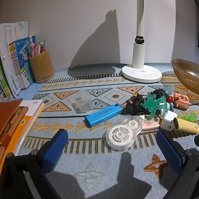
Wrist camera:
Q1. Next: overall length of the blue lighter-shaped stick @ (x=103, y=116). In centimetres, please. No need to be exact. Format: JSON
A1. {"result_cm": 8}

Q2. Measure how far the blue lighter-shaped stick @ (x=103, y=116) and the pen holder @ (x=41, y=69) are from each other. In centimetres, please. No need to be exact. Format: JSON
A2. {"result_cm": 33}

